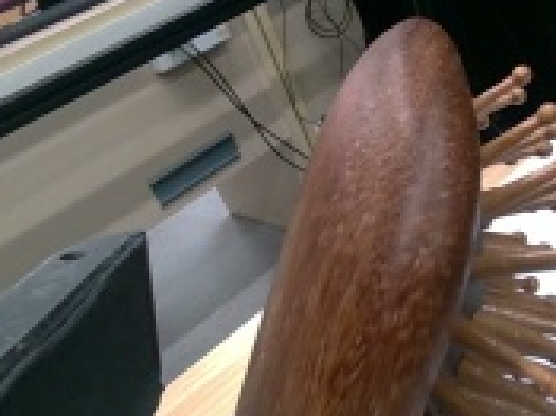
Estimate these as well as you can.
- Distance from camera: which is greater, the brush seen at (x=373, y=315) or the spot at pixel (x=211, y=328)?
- The spot at pixel (x=211, y=328)
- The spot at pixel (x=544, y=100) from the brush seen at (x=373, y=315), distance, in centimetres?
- 155 cm
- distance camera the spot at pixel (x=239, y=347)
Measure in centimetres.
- 45 cm
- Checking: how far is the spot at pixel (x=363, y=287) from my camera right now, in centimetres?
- 7 cm
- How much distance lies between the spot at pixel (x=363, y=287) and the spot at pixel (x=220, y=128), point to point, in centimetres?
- 145 cm
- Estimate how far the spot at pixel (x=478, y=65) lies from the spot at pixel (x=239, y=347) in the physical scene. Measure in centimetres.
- 109 cm
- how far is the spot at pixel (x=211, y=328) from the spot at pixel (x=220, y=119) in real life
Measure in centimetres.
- 50 cm
